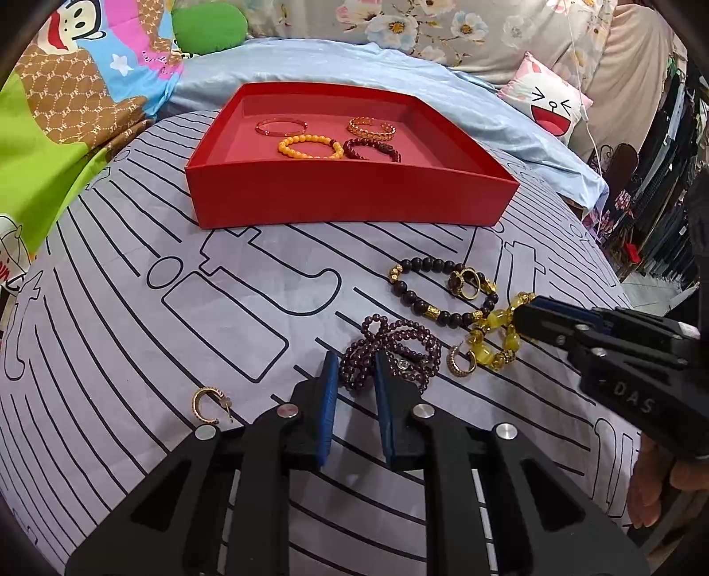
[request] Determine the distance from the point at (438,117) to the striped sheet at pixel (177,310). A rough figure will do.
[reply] 33 cm
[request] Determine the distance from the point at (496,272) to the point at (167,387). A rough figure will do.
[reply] 22 cm
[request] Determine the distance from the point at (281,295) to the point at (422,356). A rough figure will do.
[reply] 8 cm
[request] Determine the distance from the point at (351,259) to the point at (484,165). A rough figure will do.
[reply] 16 cm
